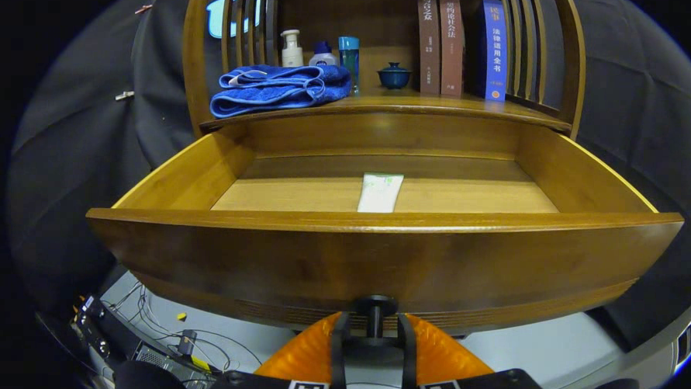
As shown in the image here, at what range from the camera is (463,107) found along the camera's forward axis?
0.884ft

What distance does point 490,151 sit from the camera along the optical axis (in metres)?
0.39

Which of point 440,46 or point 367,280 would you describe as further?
point 440,46

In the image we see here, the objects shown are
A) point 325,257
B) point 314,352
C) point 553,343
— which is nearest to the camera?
point 314,352

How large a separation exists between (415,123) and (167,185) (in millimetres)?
369

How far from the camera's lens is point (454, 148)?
39.9 cm

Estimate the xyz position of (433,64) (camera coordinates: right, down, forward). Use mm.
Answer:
(150, -279, 391)

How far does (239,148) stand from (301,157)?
11.4cm

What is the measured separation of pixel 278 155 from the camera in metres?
0.46

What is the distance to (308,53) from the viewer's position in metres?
0.55

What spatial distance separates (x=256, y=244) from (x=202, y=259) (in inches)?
1.86

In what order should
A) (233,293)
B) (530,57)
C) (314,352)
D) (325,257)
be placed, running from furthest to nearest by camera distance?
(530,57) > (233,293) > (325,257) > (314,352)

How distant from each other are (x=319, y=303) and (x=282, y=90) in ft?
0.95

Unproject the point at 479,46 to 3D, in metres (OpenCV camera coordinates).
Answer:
(0.247, -0.346, 0.367)

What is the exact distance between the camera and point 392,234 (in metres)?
0.10

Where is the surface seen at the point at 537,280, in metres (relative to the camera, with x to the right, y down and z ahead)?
(0.110, 0.055, 0.107)

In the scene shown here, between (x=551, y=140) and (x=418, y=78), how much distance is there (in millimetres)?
385

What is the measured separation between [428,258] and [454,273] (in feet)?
0.06

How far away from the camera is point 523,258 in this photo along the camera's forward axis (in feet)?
0.33

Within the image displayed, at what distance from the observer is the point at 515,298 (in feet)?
0.38

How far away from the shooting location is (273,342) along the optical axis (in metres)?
0.78

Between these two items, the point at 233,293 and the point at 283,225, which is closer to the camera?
the point at 283,225
